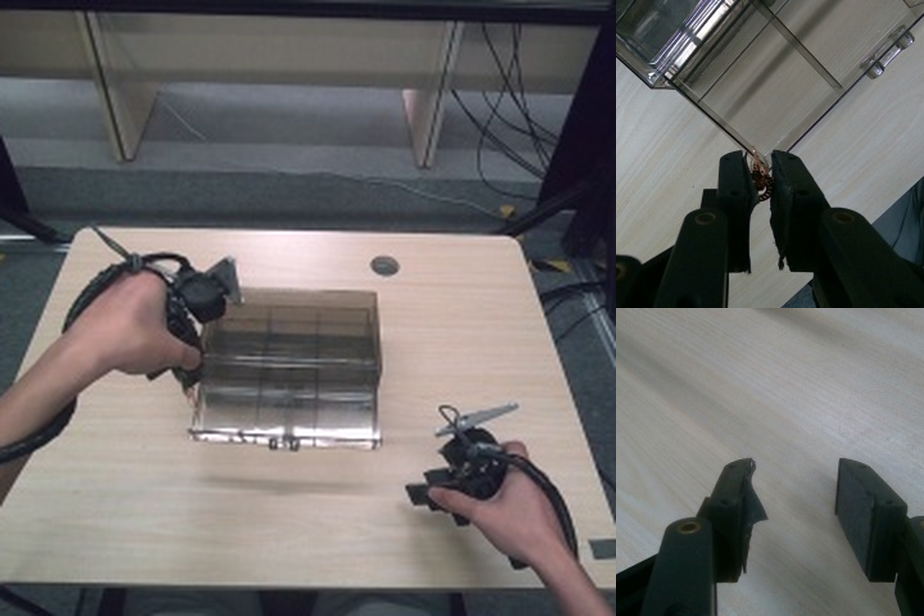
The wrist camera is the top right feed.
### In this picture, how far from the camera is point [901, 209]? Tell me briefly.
Relative to the camera, point [901, 209] sits at a depth of 0.383 m.

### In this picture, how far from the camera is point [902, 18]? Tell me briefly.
Relative to the camera, point [902, 18] sits at a depth of 0.263 m.

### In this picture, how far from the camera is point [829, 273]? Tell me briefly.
Relative to the camera, point [829, 273] sits at a depth of 0.069 m.

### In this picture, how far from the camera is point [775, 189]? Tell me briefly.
Relative to the camera, point [775, 189] sits at a depth of 0.099 m.

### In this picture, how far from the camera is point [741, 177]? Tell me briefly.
Relative to the camera, point [741, 177] sits at a depth of 0.089 m.

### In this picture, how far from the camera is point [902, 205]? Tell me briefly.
Relative to the camera, point [902, 205] sits at a depth of 0.386 m.

